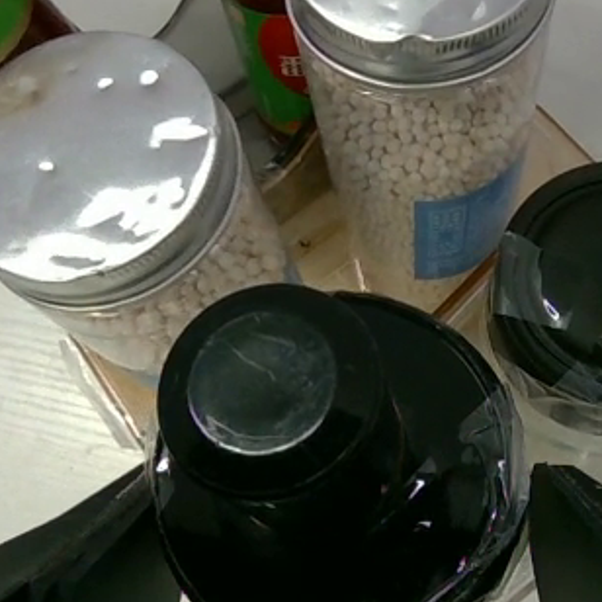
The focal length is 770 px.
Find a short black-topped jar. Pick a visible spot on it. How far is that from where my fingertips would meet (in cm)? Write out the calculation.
Where the fingertips would meet: pixel (356, 480), depth ≈ 14.9 cm
Short black-topped jar: pixel (339, 473), depth ≈ 9.2 cm
Ahead = object depth − fingertip depth = 9.2 − 14.9 = -5.7 cm
Right of the fingertips ≈ -0.2 cm
Down from the fingertips ≈ -0.9 cm
Total distance = √(ahead² + right² + down²) = √((-5.7)² + (-0.2)² + (-0.9)²) = 5.8 cm
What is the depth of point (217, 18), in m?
0.297
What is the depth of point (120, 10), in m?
0.354
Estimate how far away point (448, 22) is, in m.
0.150
